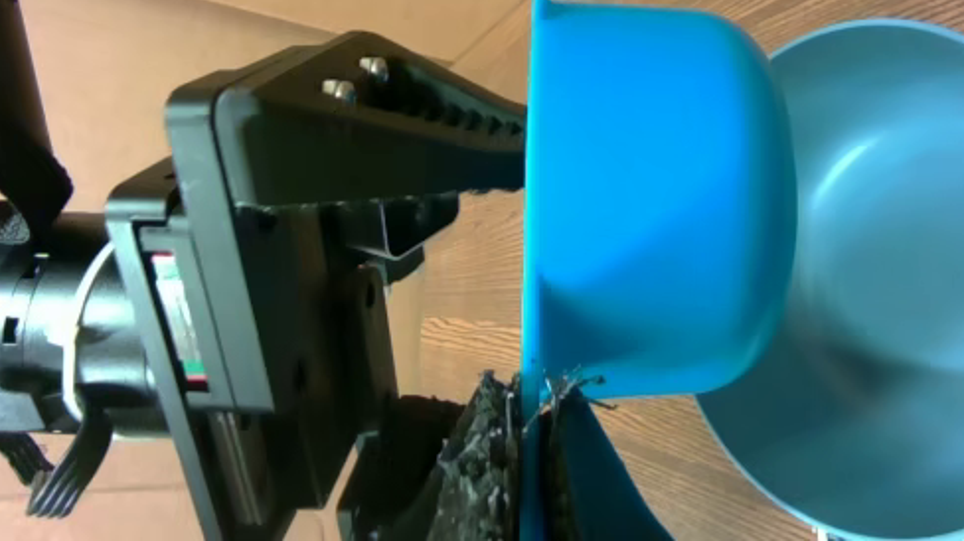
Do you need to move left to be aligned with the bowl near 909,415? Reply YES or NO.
NO
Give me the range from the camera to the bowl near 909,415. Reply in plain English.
The scene depth at the bowl near 909,415 is 248 mm.
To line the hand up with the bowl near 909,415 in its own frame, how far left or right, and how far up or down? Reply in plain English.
To center the bowl near 909,415 on the tool axis, the gripper moves 141 mm to the right and 114 mm down.
